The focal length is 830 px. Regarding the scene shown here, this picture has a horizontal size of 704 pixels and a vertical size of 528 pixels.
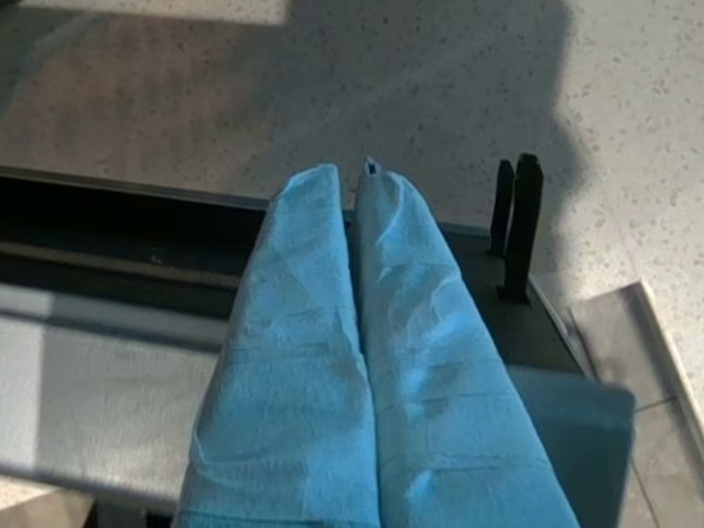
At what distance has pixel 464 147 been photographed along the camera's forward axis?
15.52 inches

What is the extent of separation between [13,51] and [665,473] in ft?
1.25

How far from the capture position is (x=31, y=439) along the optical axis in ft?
0.44

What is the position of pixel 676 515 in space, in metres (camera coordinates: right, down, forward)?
(0.150, 0.118, 0.406)

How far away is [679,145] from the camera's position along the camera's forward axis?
15.11 inches

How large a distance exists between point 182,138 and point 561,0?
0.624 feet

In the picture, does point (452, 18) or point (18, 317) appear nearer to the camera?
point (18, 317)

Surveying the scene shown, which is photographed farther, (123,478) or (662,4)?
(662,4)

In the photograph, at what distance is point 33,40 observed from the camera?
0.41 metres

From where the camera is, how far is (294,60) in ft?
1.31

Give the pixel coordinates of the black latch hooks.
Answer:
(521, 225)

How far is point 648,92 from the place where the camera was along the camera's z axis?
0.38 meters

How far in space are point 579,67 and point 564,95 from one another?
0.01 m

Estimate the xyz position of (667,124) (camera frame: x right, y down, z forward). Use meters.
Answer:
(0.140, -0.063, 0.383)

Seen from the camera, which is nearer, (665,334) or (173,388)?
(173,388)

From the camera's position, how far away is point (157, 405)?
13.2 centimetres

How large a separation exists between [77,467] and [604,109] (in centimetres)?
31.6

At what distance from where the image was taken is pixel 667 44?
14.92 inches
